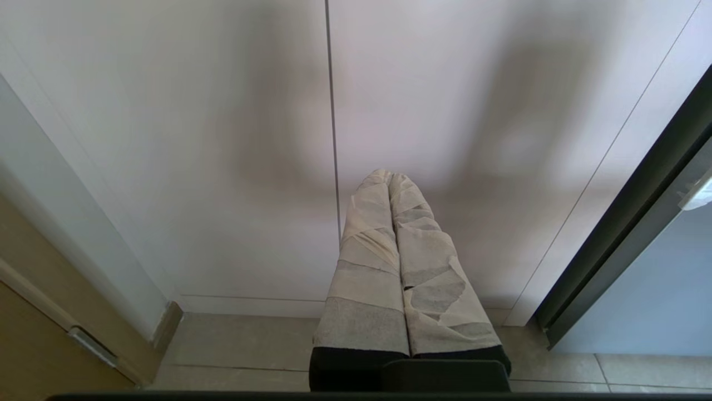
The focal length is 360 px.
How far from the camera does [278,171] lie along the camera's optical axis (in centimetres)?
67.5

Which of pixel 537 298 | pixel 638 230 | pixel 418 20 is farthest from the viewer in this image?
pixel 537 298

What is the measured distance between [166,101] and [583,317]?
3.231ft

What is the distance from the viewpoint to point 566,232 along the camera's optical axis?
769 millimetres

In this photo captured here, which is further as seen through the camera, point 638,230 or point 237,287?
point 237,287

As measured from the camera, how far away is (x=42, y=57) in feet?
1.714

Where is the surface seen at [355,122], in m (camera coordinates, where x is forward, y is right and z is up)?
(0.592, -0.001, 0.131)

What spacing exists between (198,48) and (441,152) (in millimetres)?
409

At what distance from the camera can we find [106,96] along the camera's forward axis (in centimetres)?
56.7

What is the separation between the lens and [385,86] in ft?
1.786

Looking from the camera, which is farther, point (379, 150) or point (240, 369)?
point (240, 369)

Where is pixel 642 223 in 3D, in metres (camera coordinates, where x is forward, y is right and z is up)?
(0.671, 0.532, -0.038)

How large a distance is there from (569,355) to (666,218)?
1.869 ft

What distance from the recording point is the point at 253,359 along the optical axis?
1.017 m

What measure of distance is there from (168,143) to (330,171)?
11.21 inches

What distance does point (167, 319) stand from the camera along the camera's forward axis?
3.391 feet

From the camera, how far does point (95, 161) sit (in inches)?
26.08
